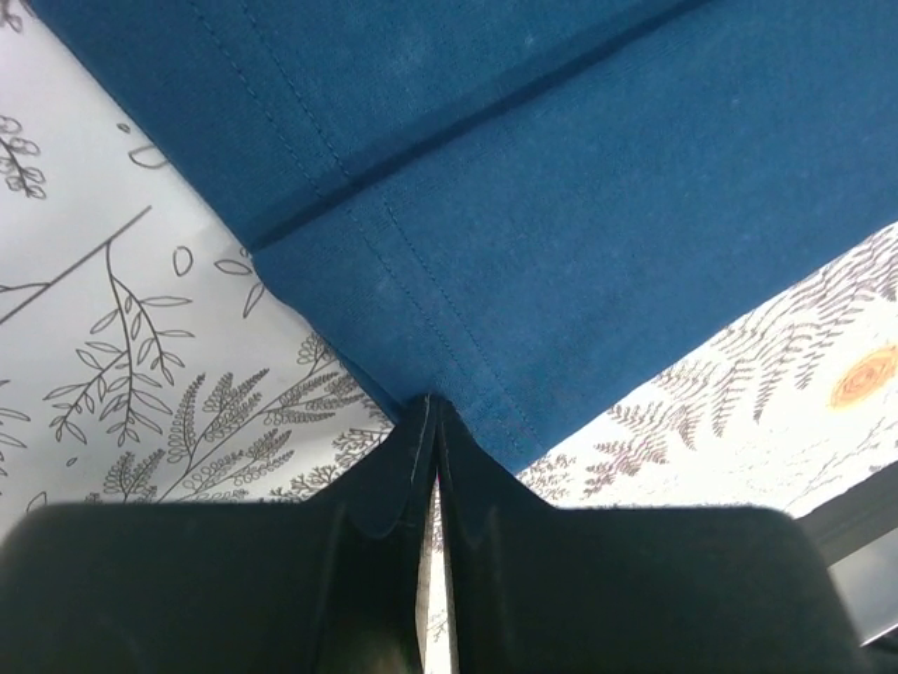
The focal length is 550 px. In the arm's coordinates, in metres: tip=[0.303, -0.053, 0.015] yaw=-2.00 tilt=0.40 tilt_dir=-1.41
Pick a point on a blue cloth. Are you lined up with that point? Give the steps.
Blue cloth: at (515, 202)
Where the gripper would land: (427, 398)
Error right in the image ≈ 0.021 m
Error up in the image ≈ 0.056 m
Image right, in the arm's axes = (cos(yaw), sin(yaw)) = (cos(-2.00), sin(-2.00)) = (-0.416, -0.909)
Image up, in the arm's axes = (-sin(yaw), cos(yaw)) = (0.909, -0.416)
Move = error right × image right + error up × image up = 0.021 × (-0.416, -0.909) + 0.056 × (0.909, -0.416) = (0.042, -0.042) m
Goal = tip + move = (0.303, -0.053) + (0.042, -0.042) = (0.345, -0.095) m
Distance to move = √(0.042² + (-0.042)²) = 0.059 m
Lined up (within 0.02 m)? 0.059 ≥ 0.02, so no
